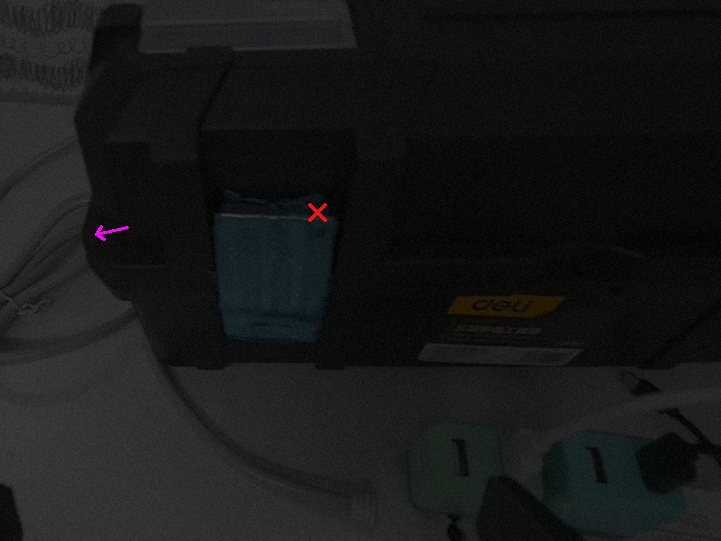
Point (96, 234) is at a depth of 19cm.
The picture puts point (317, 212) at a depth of 19cm.
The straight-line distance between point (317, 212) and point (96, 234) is 10cm.
